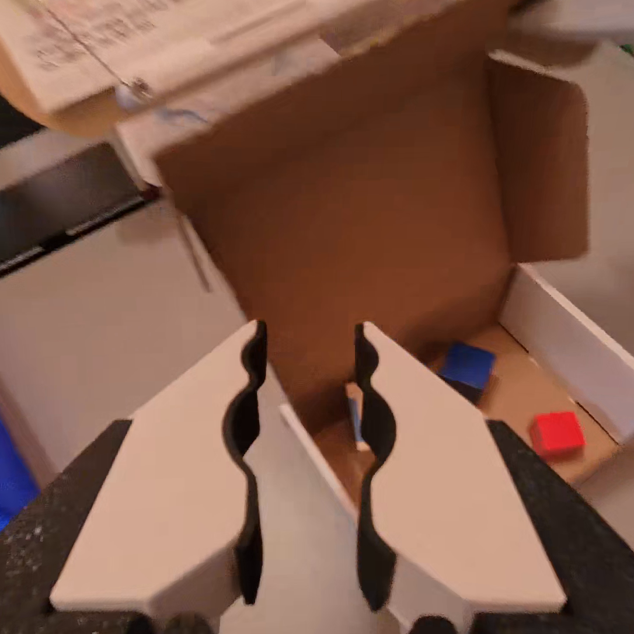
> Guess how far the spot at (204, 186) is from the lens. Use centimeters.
16.9 centimeters
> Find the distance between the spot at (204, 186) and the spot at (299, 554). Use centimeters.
19.0 centimeters
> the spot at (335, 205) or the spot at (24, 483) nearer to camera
The spot at (335, 205)
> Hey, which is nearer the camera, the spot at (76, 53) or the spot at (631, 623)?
The spot at (631, 623)
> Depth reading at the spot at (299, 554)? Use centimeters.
24.0 centimeters
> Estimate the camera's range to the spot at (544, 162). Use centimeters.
21.4 centimeters
